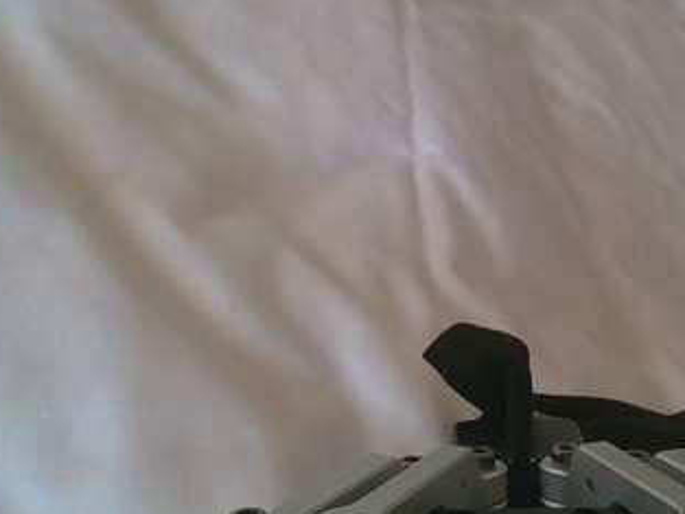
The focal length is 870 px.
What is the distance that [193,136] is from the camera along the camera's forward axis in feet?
1.03

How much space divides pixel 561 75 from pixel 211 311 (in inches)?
14.64

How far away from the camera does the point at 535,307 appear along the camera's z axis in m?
0.31

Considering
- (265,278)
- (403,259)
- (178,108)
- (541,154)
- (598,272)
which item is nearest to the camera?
(265,278)

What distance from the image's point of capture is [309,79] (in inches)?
14.88

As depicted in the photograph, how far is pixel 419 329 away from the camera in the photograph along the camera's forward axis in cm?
26.7

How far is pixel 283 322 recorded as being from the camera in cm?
24.7

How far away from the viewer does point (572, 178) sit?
0.42 meters

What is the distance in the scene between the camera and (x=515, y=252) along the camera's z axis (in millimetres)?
337

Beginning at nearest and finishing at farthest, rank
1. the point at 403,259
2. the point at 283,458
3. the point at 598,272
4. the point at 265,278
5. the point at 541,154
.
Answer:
the point at 283,458, the point at 265,278, the point at 403,259, the point at 598,272, the point at 541,154

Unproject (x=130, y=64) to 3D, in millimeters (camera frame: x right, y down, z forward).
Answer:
(-78, -72, 336)

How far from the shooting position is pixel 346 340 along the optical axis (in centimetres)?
25.0

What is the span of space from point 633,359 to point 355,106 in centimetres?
15.7

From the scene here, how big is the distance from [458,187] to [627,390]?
0.352 feet

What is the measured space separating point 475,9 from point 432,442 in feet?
1.30

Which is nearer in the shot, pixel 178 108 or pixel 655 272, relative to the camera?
pixel 178 108

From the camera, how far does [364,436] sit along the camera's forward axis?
0.23 m

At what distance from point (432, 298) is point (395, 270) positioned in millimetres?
16

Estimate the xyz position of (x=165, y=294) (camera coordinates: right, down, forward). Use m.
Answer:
(-0.046, 0.010, 0.238)

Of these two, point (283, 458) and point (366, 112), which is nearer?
point (283, 458)

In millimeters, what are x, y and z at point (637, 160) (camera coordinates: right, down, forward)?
(173, -56, 487)

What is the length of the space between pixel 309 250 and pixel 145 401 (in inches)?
3.45

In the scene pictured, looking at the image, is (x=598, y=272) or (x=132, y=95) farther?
(x=598, y=272)
